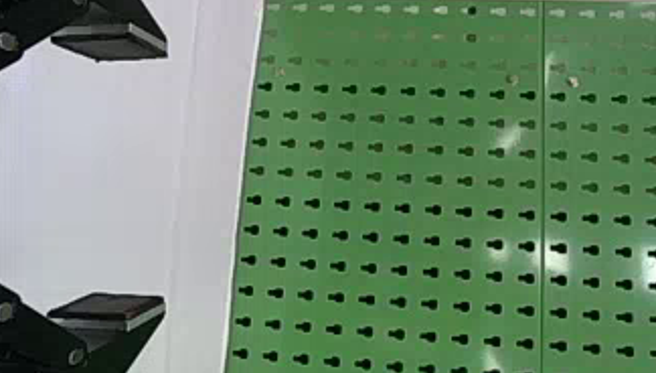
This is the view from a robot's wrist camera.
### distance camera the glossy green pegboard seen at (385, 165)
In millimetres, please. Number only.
728

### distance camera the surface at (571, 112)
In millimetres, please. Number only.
694

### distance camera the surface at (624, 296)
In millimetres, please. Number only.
649

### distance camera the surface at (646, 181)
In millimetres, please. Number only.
664

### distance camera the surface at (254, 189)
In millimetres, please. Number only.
753

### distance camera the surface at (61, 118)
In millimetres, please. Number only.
388

